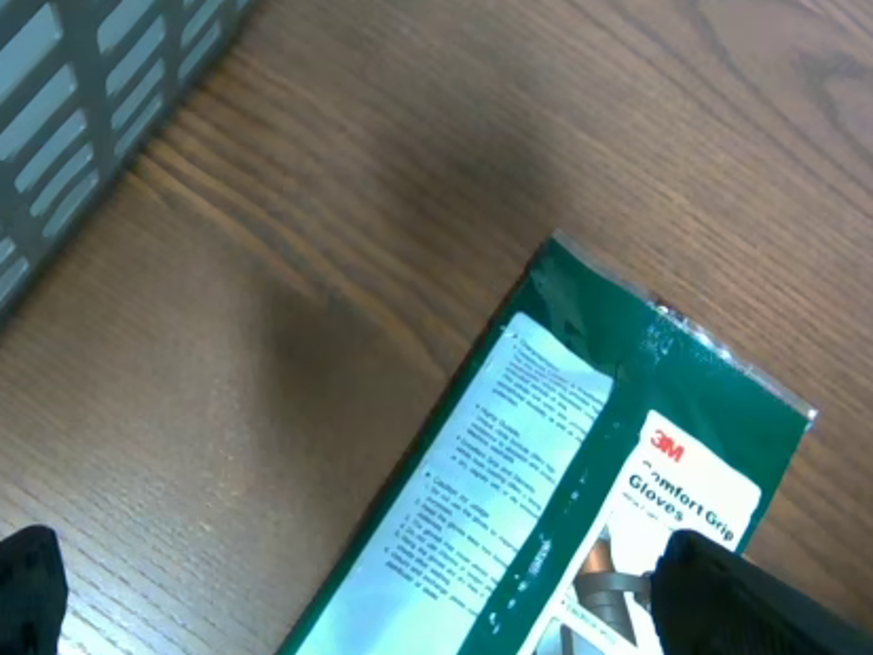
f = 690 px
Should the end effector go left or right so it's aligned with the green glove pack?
Right
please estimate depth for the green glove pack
28.0 centimetres
